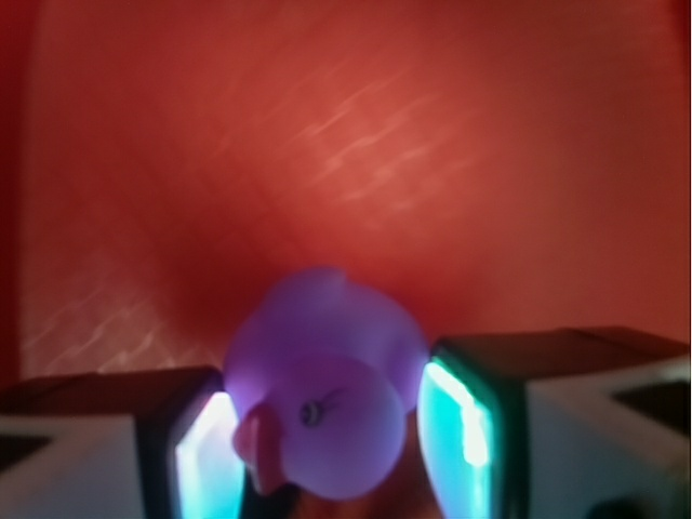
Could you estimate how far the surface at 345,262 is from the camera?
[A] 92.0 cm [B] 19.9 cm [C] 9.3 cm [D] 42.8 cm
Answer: [C] 9.3 cm
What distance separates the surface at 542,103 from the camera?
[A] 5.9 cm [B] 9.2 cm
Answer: [B] 9.2 cm
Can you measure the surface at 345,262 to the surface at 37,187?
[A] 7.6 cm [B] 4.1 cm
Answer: [A] 7.6 cm
